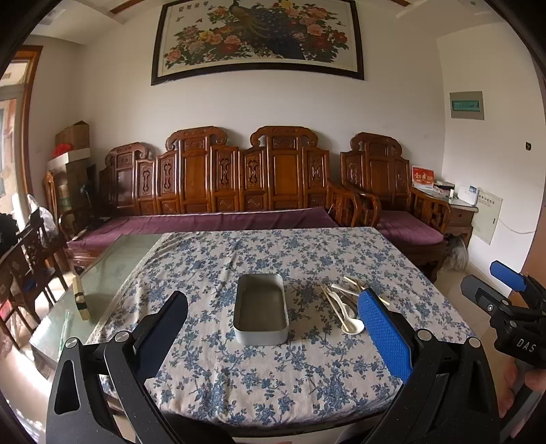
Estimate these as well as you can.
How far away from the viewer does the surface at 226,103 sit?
1408 millimeters
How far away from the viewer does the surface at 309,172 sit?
1571 millimeters
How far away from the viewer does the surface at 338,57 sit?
1233 millimeters
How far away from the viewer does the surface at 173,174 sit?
1527 millimeters
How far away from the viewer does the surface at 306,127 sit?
1514 millimeters
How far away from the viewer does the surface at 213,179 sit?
1550 millimeters
